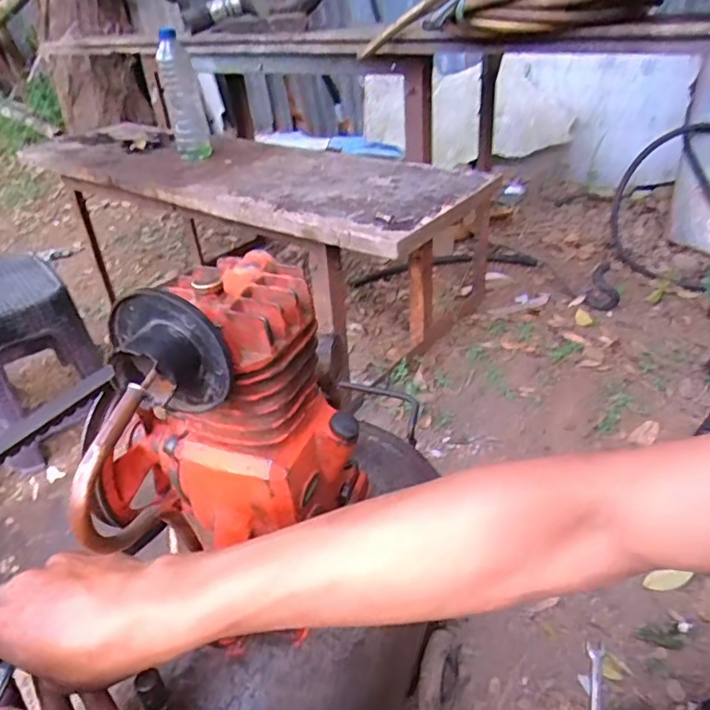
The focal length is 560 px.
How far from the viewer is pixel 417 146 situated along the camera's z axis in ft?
3.372

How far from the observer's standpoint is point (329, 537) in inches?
11.77

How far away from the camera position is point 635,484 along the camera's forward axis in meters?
0.271

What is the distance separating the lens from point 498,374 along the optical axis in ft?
3.763

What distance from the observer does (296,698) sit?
0.394m

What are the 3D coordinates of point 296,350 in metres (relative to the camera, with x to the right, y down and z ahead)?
(-0.038, -0.003, 0.363)

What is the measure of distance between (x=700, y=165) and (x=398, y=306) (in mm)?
817

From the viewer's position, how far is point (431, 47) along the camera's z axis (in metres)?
0.825

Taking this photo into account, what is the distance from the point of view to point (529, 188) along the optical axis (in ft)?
6.382

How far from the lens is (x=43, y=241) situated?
1909 millimetres

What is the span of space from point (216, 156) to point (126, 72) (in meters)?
1.661

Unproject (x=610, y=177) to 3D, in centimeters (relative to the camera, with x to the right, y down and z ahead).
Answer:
(83.1, -57.7, 180.7)

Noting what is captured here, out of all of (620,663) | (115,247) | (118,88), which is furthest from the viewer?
(118,88)

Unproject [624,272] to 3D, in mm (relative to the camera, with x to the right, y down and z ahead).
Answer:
(711, -217, 1470)

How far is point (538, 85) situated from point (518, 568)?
1.672 meters

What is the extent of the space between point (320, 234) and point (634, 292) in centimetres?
95.8

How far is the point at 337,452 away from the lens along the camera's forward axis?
1.396 ft

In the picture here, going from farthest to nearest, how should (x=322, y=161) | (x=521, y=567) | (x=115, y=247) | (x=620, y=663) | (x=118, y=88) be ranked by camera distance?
(x=118, y=88) > (x=115, y=247) > (x=322, y=161) > (x=620, y=663) > (x=521, y=567)

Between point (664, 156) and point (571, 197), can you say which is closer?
point (664, 156)

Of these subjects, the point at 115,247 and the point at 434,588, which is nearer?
the point at 434,588

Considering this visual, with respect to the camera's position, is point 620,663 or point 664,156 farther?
point 664,156

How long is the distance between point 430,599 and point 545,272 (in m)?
1.344

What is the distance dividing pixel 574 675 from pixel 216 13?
131.0 cm
